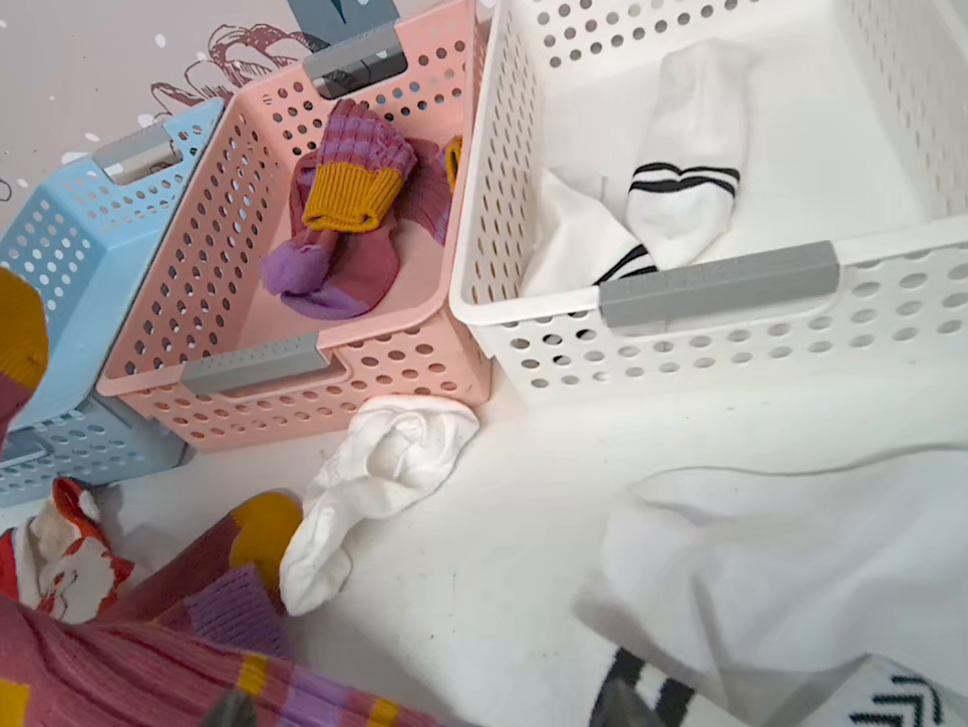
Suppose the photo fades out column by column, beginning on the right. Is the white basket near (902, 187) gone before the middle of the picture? Yes.
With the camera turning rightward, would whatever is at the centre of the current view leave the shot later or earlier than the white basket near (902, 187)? Earlier.
